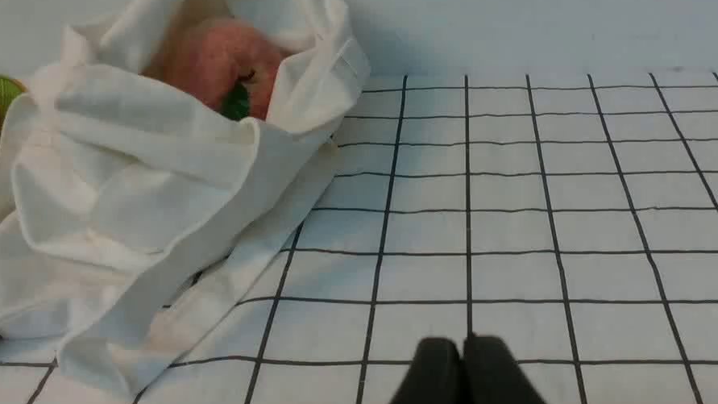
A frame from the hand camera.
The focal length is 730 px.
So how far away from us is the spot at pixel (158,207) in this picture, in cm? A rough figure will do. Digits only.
38
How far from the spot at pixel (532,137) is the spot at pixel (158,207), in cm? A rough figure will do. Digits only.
25
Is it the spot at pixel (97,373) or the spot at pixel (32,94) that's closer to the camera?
spot at pixel (97,373)
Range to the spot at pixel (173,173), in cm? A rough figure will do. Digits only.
38
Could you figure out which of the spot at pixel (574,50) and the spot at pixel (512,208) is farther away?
spot at pixel (574,50)
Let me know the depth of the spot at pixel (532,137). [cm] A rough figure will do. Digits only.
50
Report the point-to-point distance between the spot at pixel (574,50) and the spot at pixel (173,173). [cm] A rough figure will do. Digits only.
33
